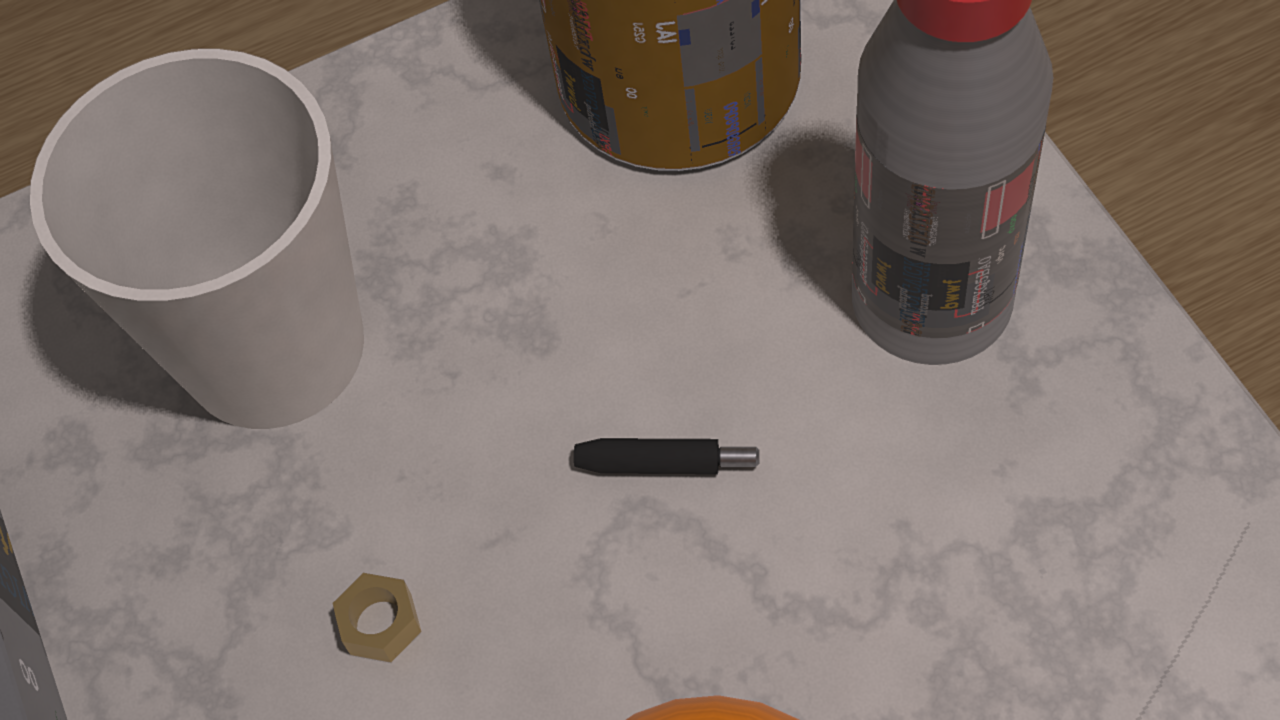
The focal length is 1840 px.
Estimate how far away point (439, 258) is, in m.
0.54
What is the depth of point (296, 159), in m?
0.48
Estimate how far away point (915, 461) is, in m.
0.49
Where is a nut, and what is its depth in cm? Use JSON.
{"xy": [370, 595], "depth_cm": 47.9}
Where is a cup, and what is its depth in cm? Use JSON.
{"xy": [199, 211], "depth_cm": 50.6}
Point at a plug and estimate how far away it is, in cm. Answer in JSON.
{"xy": [661, 456], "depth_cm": 48.7}
